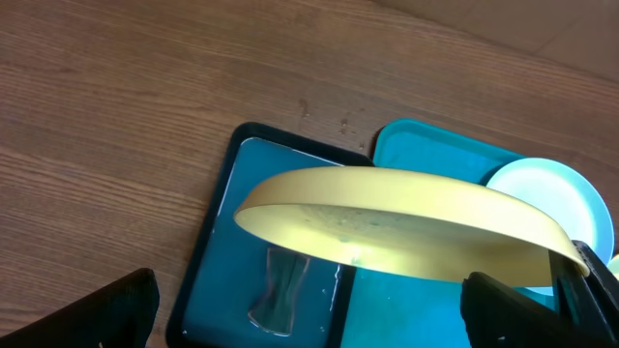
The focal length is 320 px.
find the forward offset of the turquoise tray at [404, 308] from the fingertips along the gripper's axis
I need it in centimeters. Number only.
21.2
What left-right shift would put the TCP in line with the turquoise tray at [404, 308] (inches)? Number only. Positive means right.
+4.7
